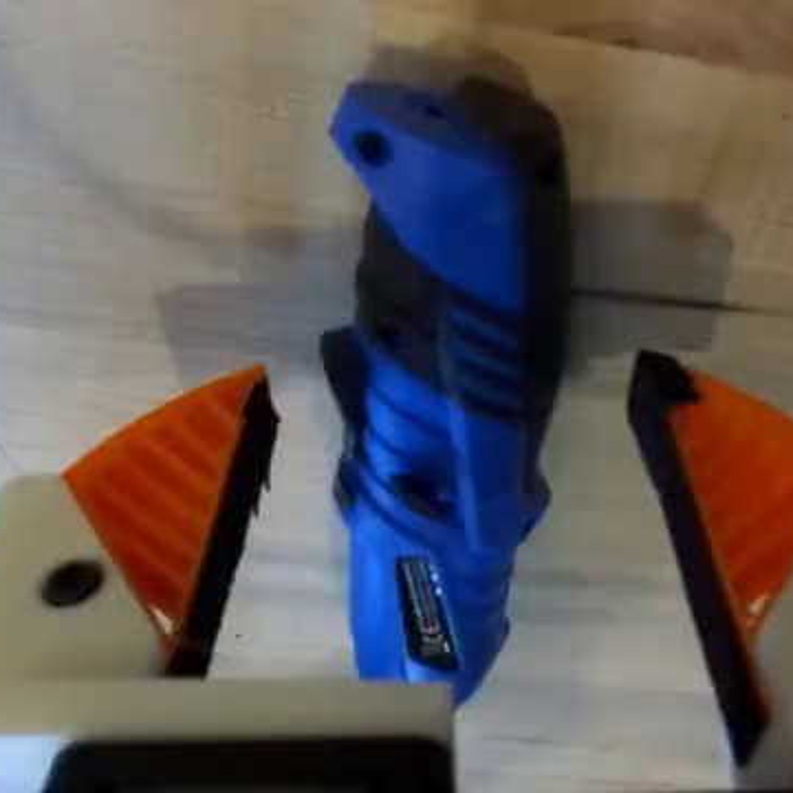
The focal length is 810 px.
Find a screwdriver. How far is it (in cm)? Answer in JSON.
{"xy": [448, 331], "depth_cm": 17.5}
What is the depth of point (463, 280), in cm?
16.9
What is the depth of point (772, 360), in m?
0.23
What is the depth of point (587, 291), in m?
0.21
